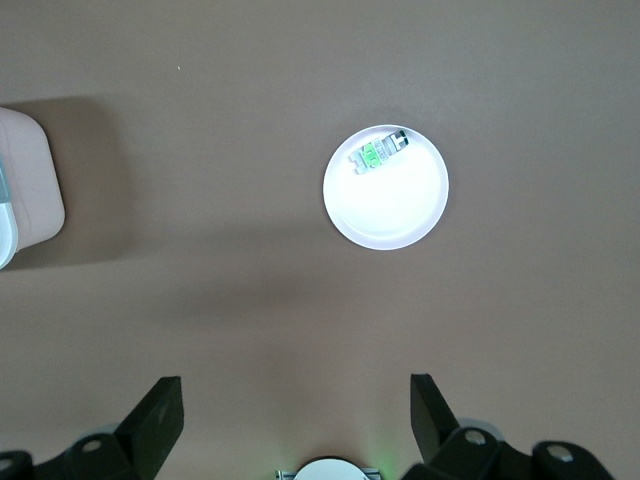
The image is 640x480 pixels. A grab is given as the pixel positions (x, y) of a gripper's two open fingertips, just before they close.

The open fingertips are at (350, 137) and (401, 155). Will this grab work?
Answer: No

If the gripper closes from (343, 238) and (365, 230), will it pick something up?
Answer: No

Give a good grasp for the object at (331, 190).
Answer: [[347, 244], [360, 225]]

